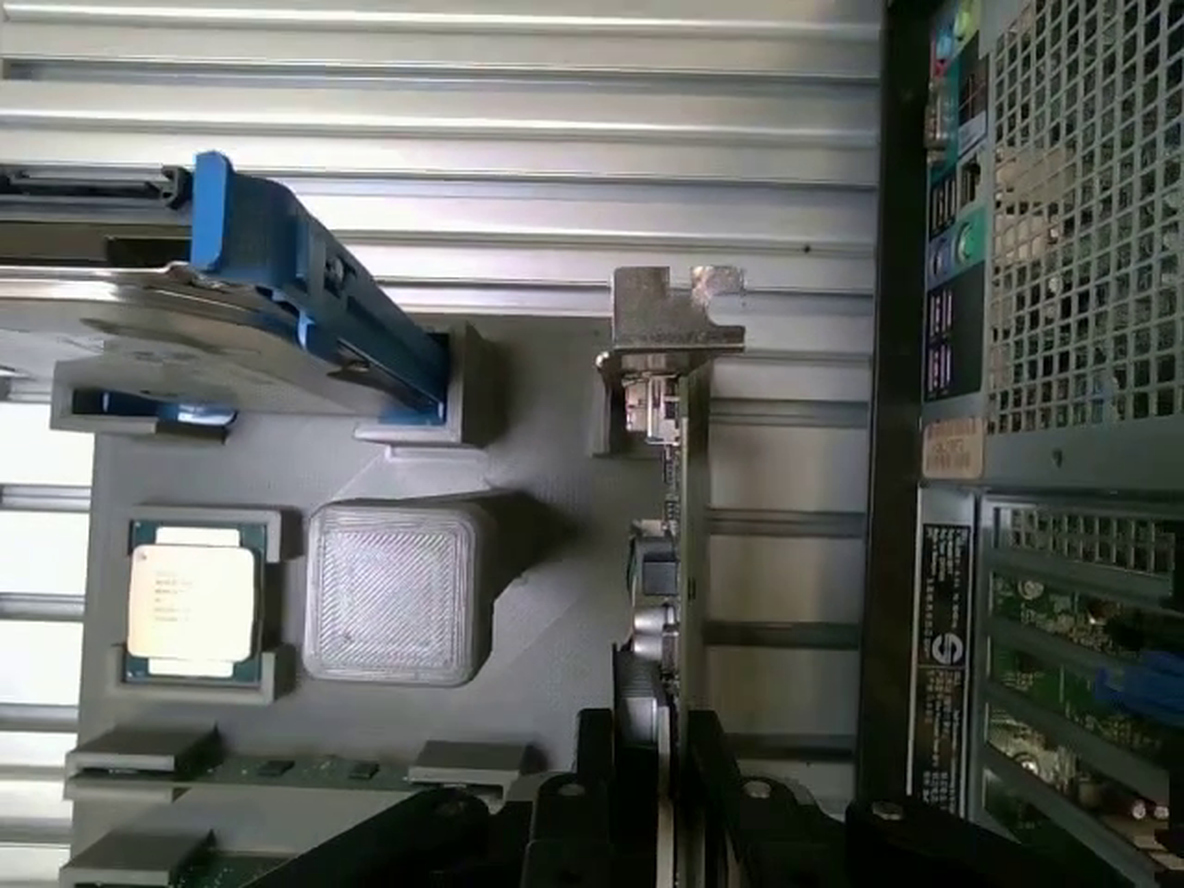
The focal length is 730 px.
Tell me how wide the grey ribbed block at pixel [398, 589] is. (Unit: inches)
about 1 in

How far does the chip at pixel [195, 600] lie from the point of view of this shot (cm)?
about 24 cm

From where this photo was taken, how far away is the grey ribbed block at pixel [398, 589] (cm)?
about 11 cm

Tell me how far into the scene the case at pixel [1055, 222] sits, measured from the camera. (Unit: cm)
about 17 cm

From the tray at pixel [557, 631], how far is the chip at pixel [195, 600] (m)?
about 0.12 m

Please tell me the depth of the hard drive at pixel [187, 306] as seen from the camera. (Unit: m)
about 0.12 m

